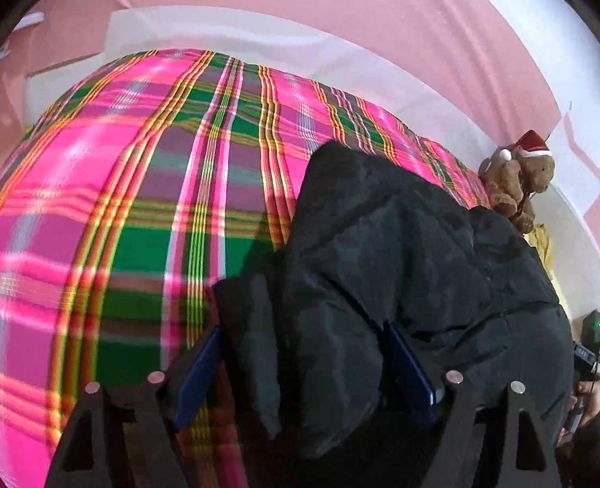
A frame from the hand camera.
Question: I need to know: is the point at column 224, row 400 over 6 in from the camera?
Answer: no

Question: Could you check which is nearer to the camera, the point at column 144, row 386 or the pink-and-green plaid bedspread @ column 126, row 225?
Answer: the point at column 144, row 386

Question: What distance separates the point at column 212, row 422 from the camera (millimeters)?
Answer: about 89 mm

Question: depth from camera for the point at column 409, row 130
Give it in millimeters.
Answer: about 653 mm

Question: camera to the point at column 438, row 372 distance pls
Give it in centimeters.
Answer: about 6.8 cm

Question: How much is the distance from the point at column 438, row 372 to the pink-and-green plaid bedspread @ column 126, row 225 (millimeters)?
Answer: about 189 mm

